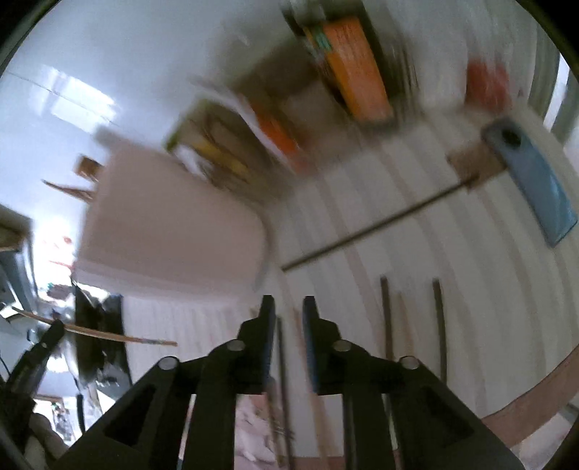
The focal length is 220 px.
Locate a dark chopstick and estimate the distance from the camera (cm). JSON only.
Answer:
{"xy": [380, 224], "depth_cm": 20.8}

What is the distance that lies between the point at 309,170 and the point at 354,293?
0.150 m

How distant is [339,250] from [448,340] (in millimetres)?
144

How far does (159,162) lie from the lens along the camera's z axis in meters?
0.167

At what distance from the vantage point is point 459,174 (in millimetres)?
172

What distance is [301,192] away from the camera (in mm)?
260

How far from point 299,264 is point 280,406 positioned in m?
0.172

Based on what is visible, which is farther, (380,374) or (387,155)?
(387,155)

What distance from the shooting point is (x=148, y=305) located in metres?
0.397

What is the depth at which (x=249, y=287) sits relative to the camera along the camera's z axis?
255mm

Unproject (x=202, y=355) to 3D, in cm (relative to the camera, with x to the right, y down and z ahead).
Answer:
(-12.9, 16.4, 28.8)

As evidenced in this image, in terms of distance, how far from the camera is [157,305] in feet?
1.233

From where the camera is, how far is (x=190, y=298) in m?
0.210

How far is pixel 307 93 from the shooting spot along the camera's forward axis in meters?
0.166

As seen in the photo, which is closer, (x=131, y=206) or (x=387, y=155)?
(x=131, y=206)

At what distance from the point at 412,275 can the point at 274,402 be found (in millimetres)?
208

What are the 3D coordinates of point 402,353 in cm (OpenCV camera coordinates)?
(10.6, 10.0, 17.1)

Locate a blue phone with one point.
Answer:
(532, 184)

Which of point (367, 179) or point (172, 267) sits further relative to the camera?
point (367, 179)
